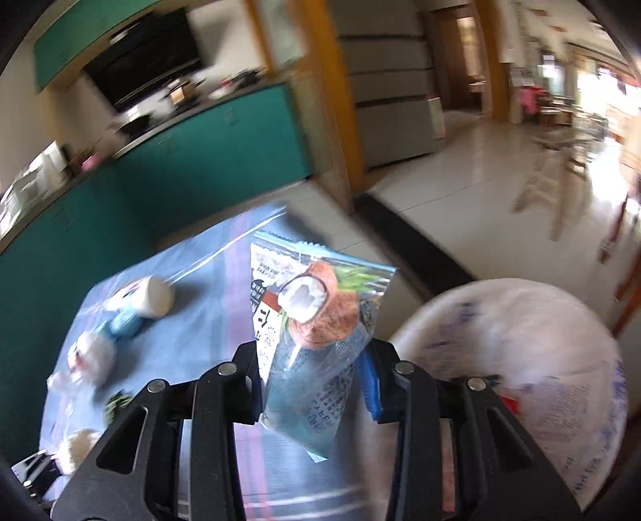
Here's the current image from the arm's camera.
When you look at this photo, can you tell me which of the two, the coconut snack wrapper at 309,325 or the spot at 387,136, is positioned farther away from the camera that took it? the spot at 387,136
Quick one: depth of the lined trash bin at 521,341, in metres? around 0.204 metres
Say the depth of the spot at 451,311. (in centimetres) around 21.6 centimetres
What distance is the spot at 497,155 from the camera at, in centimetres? around 157.6 centimetres
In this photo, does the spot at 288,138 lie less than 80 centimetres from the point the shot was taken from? nope
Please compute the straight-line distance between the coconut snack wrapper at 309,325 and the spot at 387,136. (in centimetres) around 178.7 centimetres
